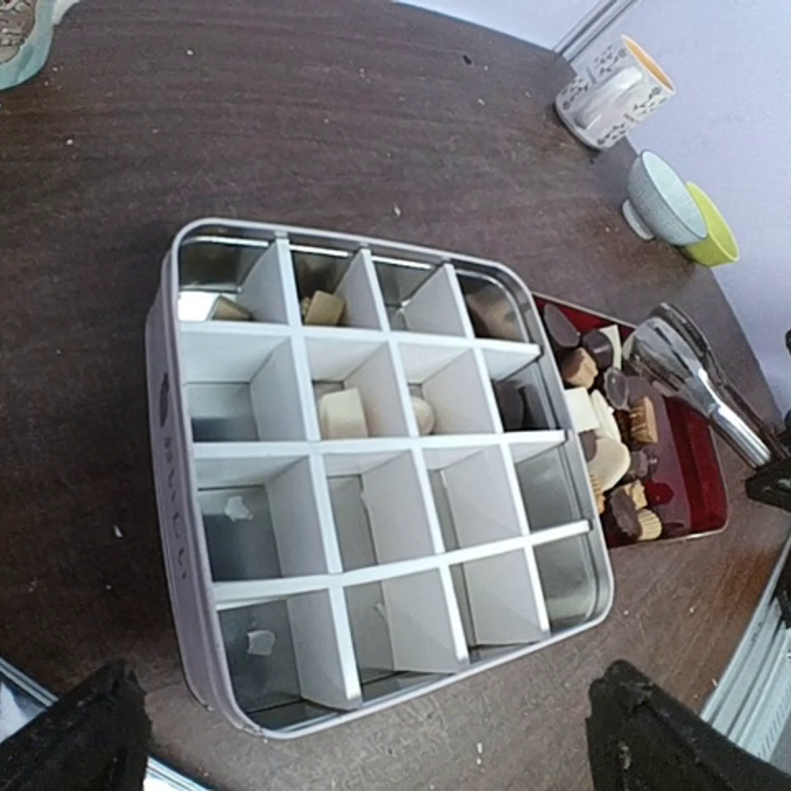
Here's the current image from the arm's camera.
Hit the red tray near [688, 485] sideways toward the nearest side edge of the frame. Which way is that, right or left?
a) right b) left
a
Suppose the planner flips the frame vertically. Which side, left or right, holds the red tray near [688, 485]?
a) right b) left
a
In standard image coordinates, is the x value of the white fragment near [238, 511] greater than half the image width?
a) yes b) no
b
